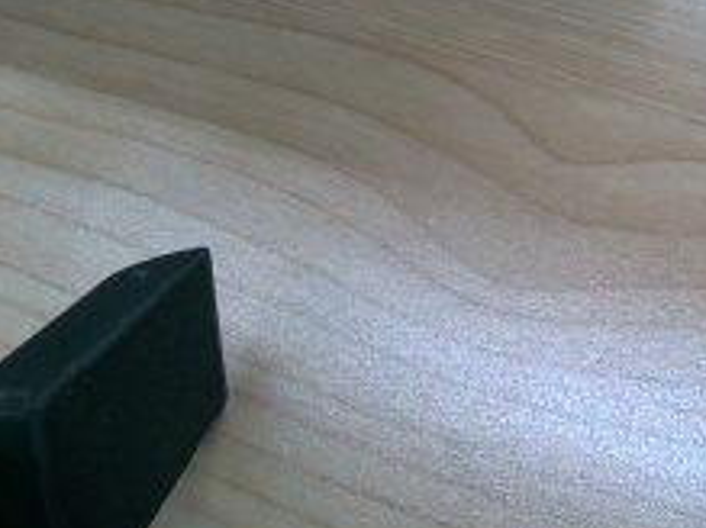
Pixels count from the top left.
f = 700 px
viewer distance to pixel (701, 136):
0.099 m
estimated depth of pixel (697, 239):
0.092 m
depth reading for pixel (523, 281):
0.093 m
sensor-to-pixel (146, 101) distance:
0.115 m
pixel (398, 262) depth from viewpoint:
0.097 m
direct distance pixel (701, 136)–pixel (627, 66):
0.017 m
